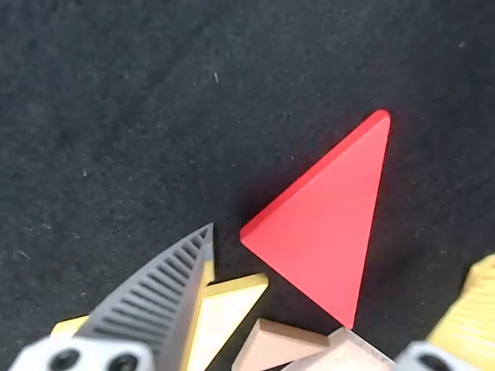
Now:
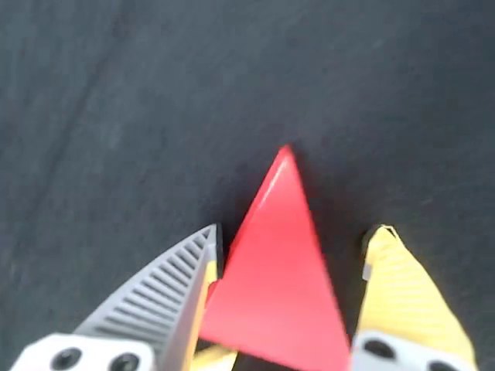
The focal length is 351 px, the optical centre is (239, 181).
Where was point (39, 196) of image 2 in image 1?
[132, 108]
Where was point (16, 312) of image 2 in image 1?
[73, 211]
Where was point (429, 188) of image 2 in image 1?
[470, 176]
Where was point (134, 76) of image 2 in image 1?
[254, 19]
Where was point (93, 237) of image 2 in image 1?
[169, 157]
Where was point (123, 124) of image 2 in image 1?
[230, 60]
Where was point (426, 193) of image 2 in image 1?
[466, 180]
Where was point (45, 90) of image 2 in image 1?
[170, 11]
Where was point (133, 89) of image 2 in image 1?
[249, 30]
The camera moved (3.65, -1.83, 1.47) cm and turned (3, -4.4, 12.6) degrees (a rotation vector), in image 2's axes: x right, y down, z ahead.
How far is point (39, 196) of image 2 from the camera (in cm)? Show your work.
Same point in image 1: (132, 108)
Lens distortion: small
With the camera's turn undone = (132, 108) rotated by (-3, 4.4, -12.6) degrees = (150, 150)
Parallax in x = 150 − 39 = 111 px
Pixels from centre = 150 − 239 = -89 px
Depth = (focal length × move right − pixels from centre × move ahead) ÷ parallax = (351 × 3.65 − (-89) × 1.47) ÷ 111 = (1281.15 − (-130.83)) ÷ 111 = 1411.98 ÷ 111 = 12.7 cm
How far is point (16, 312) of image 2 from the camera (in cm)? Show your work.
Same point in image 1: (73, 211)
Lens distortion: small
With the camera's turn undone = (73, 211) rotated by (-3, 4.4, -12.6) degrees = (116, 260)
Parallax in x = 116 − 16 = 100 px
Pixels from centre = 116 − 239 = -123 px
Depth = (focal length × move right − pixels from centre × move ahead) ÷ parallax = (351 × 3.65 − (-123) × 1.47) ÷ 100 = (1281.15 − (-180.81)) ÷ 100 = 1461.96 ÷ 100 = 14.6 cm
